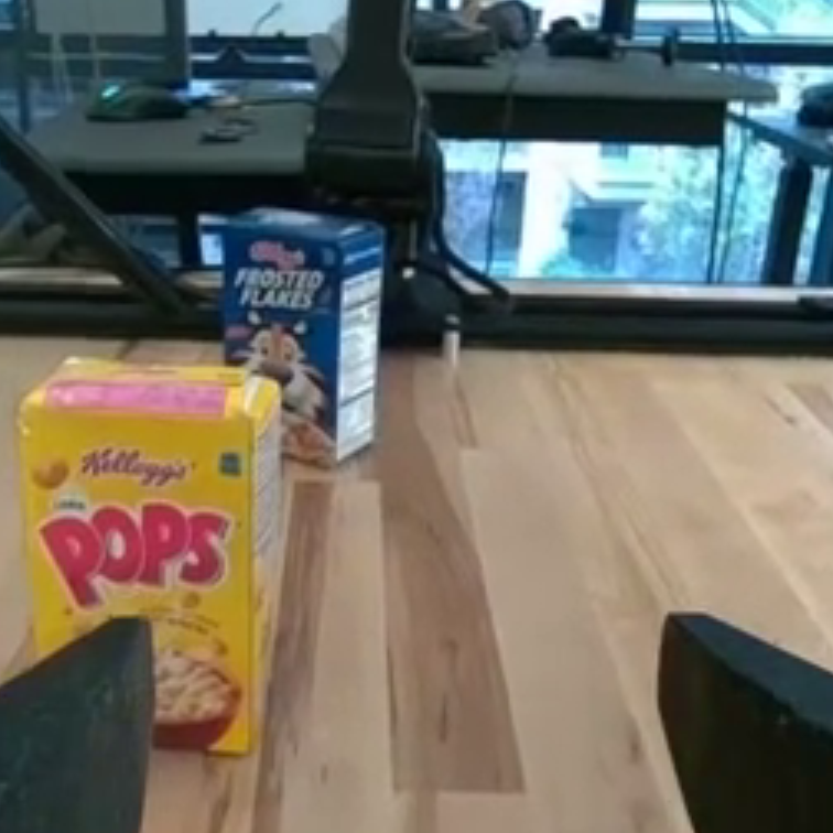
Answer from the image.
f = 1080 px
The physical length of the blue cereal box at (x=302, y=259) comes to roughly 128 mm.
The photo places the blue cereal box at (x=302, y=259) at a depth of 538 mm.
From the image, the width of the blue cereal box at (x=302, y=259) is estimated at 80 mm.
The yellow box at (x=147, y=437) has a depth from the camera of 320 mm.
